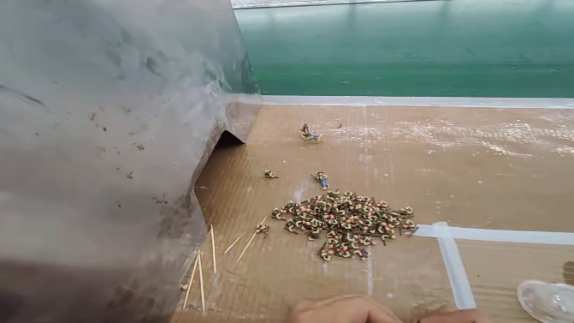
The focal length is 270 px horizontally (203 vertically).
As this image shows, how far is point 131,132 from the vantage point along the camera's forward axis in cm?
18.1

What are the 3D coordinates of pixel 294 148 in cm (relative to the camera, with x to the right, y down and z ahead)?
(1.0, -2.5, 37.4)

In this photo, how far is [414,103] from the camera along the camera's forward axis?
0.407 m

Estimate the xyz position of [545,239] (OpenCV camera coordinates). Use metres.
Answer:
(0.248, 0.097, 0.269)

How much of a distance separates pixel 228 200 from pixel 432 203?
0.760 ft

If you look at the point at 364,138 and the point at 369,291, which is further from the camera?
the point at 364,138

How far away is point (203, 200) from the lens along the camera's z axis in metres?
0.345

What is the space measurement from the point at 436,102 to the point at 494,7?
1.736ft

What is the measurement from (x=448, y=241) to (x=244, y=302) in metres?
0.206

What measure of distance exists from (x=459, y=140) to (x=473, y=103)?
109 millimetres

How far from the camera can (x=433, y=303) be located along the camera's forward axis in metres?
0.252

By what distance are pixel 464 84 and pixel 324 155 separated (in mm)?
306

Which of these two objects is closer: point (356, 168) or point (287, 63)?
point (356, 168)

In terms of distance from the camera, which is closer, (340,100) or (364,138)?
(364,138)

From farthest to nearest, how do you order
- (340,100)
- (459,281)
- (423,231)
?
1. (340,100)
2. (423,231)
3. (459,281)

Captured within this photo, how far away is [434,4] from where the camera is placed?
2.153ft

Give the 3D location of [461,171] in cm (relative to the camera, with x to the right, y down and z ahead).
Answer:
(20.8, 1.3, 32.2)

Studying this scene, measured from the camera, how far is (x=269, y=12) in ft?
2.376

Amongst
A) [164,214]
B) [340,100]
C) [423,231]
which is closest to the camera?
[164,214]

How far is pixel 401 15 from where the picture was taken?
642 millimetres

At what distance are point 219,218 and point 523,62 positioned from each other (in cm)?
61.6

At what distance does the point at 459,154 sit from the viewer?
336mm

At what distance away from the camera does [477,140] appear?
347mm
